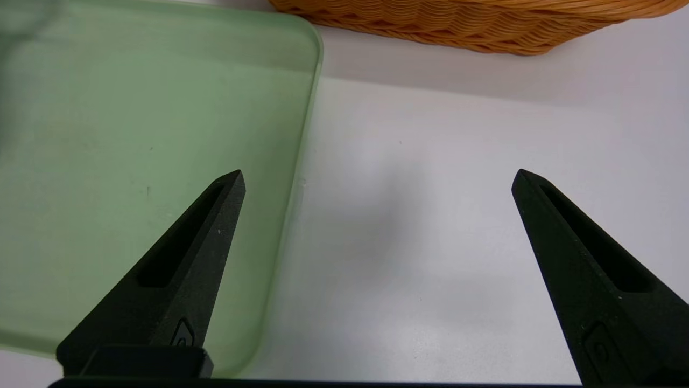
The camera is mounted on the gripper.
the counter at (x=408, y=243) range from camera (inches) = 9.4
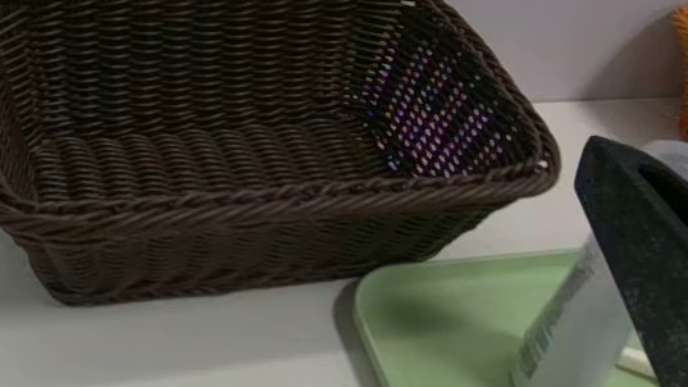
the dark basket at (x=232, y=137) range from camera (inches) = 21.3
